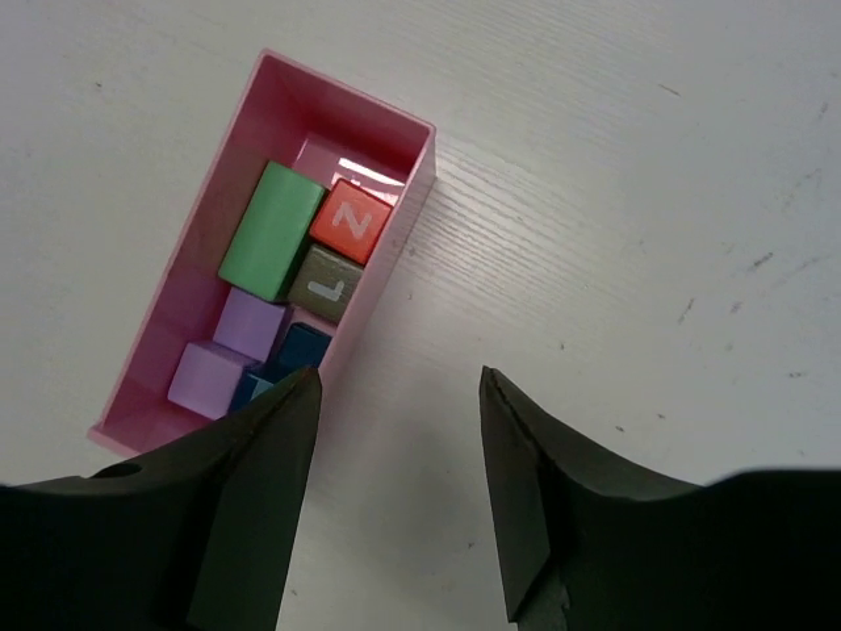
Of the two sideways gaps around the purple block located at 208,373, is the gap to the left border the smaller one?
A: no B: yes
B
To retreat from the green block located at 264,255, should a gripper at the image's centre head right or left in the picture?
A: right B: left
A
